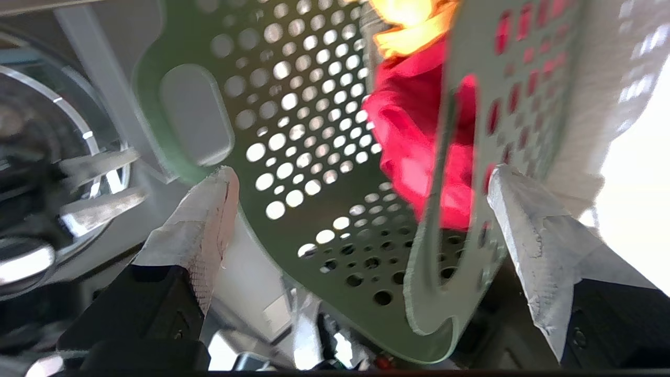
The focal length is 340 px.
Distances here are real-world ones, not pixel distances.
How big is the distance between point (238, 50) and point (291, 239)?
0.226m

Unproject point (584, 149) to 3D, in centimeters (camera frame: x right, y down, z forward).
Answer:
(30.1, -4.8, 40.3)

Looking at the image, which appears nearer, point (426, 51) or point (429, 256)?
point (429, 256)

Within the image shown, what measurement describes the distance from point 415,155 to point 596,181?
296 millimetres

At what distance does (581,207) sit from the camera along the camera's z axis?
43.8 cm

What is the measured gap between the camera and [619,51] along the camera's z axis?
1.108 feet

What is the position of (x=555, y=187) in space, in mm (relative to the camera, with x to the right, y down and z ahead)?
(296, -3, 448)

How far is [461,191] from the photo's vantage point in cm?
25.3

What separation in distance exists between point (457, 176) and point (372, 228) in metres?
0.199

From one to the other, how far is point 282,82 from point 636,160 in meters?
0.408

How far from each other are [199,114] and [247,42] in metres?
0.358

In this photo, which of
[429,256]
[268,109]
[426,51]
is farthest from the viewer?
[268,109]

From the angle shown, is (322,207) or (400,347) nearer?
(400,347)

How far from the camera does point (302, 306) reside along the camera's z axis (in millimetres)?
620

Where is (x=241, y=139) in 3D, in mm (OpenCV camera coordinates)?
(-108, -57, 388)

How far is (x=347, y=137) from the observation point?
47.4 cm

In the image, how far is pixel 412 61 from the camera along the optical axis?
0.947 ft

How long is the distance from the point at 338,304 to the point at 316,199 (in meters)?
0.158

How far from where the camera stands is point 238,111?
0.374 metres

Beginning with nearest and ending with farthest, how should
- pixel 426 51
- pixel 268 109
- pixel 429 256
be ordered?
pixel 429 256 → pixel 426 51 → pixel 268 109

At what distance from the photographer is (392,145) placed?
29.3 cm

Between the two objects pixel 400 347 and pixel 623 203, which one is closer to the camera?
pixel 400 347

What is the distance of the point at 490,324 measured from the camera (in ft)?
1.276
